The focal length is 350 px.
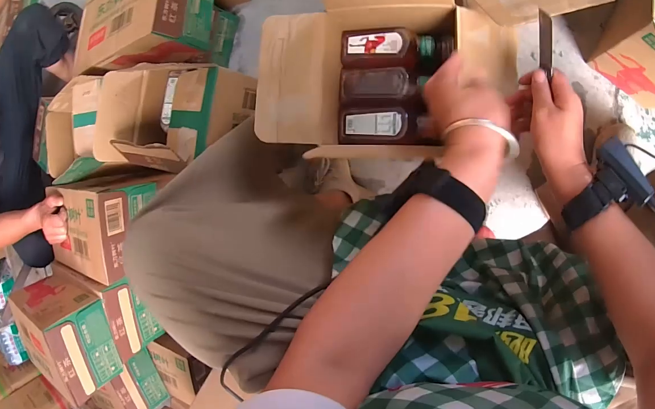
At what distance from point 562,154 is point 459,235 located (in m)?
0.136

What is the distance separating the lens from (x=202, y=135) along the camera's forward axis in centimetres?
50.3

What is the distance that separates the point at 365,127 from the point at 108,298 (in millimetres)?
627

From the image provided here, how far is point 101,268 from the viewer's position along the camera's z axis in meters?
0.596

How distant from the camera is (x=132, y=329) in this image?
69.1 cm

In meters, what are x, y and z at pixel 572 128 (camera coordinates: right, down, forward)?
(0.227, -0.078, 0.266)

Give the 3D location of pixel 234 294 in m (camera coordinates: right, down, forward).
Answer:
(-0.100, 0.092, 0.351)

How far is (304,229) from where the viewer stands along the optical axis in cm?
47.4

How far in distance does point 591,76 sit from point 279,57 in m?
0.614

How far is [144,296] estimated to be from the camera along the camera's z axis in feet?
1.199

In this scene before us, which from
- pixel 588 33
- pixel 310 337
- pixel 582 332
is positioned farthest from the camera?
pixel 588 33

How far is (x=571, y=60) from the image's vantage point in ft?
1.797

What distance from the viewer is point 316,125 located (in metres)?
0.431

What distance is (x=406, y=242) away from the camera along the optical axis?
246 mm

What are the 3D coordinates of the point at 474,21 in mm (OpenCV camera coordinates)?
(166, -229, 356)

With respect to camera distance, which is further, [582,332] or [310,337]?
[582,332]

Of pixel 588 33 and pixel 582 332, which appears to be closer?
pixel 582 332

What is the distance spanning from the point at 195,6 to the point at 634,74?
851 mm

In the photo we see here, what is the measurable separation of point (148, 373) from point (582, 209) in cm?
108.7

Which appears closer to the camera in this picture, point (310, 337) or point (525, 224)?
point (310, 337)

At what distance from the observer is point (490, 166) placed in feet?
0.838

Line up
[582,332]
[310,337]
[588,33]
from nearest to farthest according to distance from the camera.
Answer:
[310,337] < [582,332] < [588,33]

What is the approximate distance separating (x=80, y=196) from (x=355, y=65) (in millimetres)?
595
